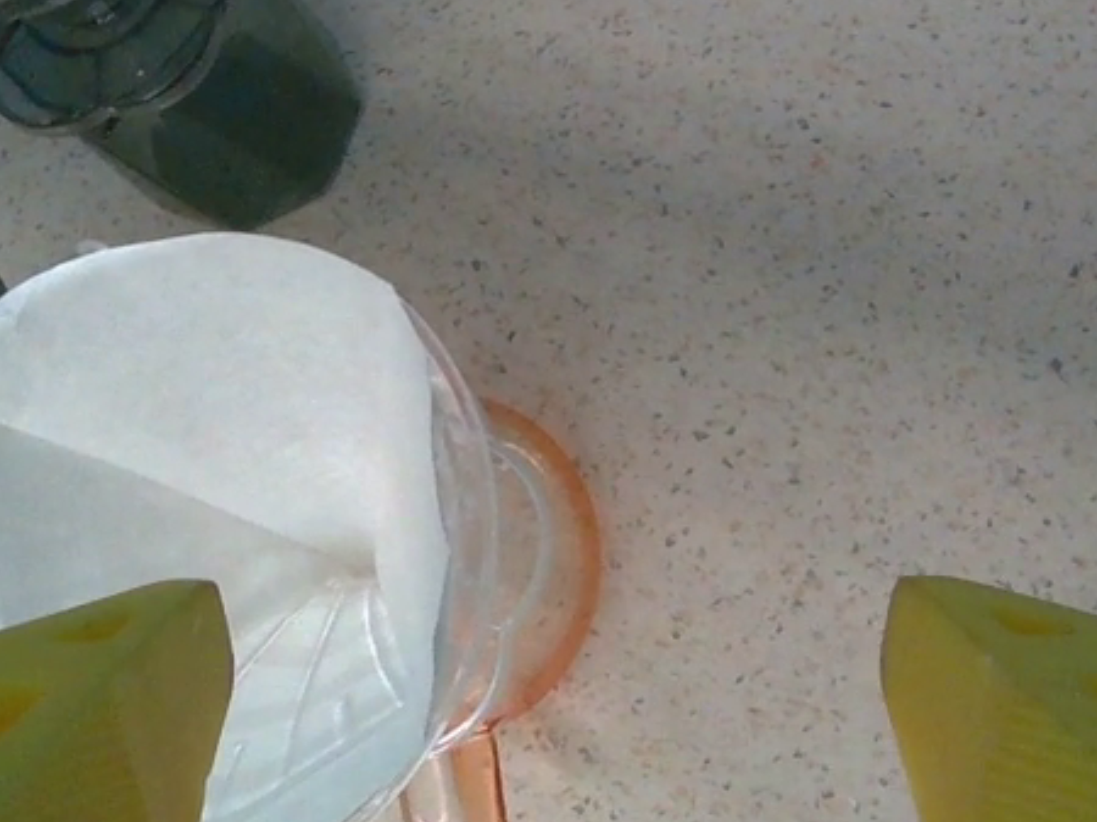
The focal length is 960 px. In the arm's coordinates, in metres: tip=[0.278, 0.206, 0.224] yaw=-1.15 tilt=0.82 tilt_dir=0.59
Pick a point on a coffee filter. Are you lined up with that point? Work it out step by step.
Coffee filter: at (171, 459)
Spot straight below the gripper: (684, 621)
Offset right in the image ≈ -0.089 m
Offset up in the image ≈ 0.031 m
Image right, in the arm's axes = (cos(yaw), sin(yaw)) = (cos(-1.15), sin(-1.15)) = (0.408, -0.913)
Image up, in the arm's axes = (-sin(yaw), cos(yaw)) = (0.913, 0.408)
Move = offset right · image right + offset up · image up = -0.089 · (0.408, -0.913) + 0.031 · (0.913, 0.408) = (-0.008, 0.094) m
New position = tip + move = (0.278, 0.206) + (-0.008, 0.094) = (0.270, 0.300) m
Distance to move = √((-0.008)² + 0.094²) = 0.094 m
Lined up (within 0.02 m)? 0.094 ≥ 0.02, so no
